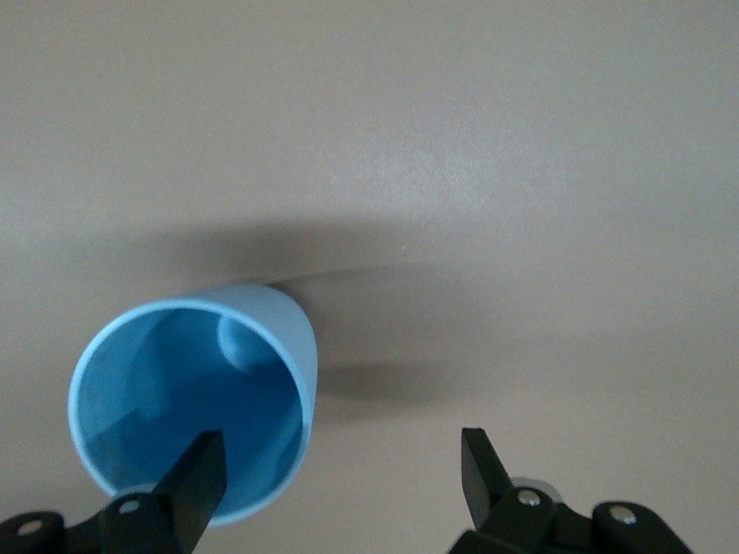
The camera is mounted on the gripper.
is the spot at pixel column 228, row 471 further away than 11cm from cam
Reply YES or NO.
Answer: YES
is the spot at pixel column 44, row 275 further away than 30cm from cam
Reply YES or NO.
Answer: NO
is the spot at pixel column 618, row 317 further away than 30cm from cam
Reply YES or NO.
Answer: NO
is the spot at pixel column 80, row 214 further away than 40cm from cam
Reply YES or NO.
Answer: NO
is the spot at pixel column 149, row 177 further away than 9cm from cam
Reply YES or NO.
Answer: YES
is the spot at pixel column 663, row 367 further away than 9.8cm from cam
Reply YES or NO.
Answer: YES
